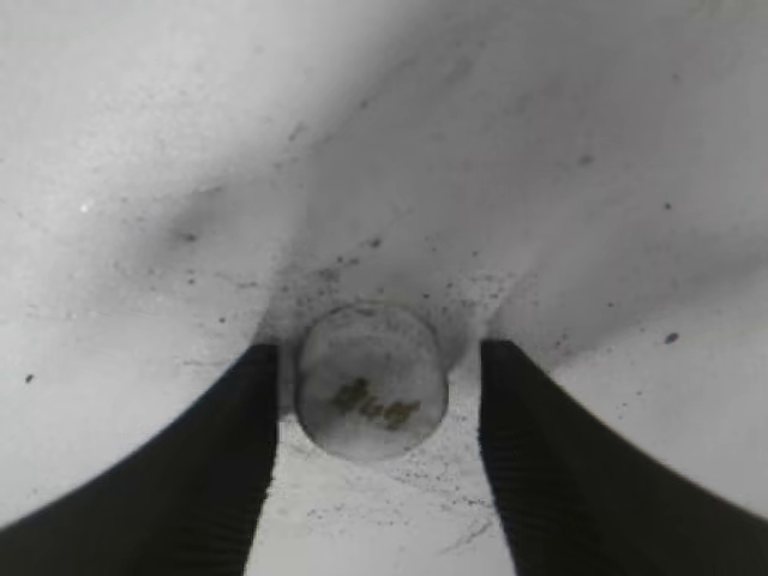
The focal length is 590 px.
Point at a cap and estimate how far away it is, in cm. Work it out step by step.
Position in the image: (370, 382)
Edge pixels: (370, 304), (370, 461)
Size in pixels = 461 - 304 = 157 px
Physical size: about 3.0 cm
Distance = focal length * physical size / size in pixels = 590 * 3.0 / 157 = 11.3 cm
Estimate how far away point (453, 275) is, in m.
0.108
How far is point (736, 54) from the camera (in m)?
0.091
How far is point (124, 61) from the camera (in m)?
0.087
